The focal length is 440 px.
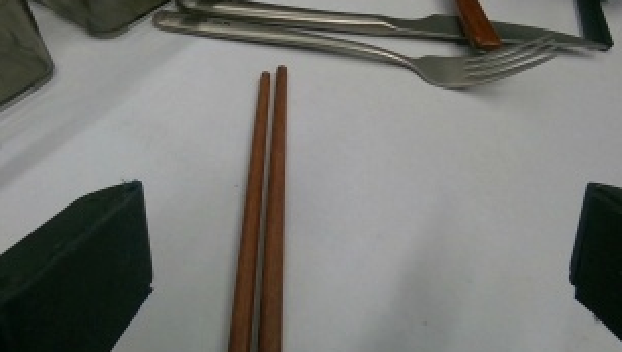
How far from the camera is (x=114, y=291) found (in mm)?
74

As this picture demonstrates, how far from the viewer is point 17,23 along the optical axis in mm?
165

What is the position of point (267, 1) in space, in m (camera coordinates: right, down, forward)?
(-0.024, -0.096, 0.240)

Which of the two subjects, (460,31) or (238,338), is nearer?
(238,338)

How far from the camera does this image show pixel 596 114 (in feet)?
0.697

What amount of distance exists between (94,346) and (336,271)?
0.295 feet

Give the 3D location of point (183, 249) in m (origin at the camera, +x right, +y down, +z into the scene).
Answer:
(-0.042, 0.024, 0.149)

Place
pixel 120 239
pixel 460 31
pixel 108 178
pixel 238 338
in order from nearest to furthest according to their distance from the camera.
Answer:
pixel 120 239
pixel 238 338
pixel 108 178
pixel 460 31

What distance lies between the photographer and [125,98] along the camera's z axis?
187 millimetres

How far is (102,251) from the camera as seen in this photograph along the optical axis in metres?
0.070

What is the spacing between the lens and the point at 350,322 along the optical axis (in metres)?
0.139

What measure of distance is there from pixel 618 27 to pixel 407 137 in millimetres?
183

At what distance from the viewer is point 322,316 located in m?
0.139

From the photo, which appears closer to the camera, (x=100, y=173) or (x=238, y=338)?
(x=238, y=338)

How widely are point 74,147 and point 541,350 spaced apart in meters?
0.180

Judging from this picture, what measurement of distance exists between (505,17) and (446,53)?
0.063m

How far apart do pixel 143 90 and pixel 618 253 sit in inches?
7.00

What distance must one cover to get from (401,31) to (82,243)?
0.663 ft

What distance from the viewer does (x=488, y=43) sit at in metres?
0.215

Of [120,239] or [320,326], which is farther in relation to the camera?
[320,326]

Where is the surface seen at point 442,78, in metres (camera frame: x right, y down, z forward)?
(0.064, -0.048, 0.213)

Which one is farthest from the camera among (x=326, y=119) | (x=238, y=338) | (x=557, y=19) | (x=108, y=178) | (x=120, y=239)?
(x=557, y=19)

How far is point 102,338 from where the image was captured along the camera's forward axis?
0.235ft
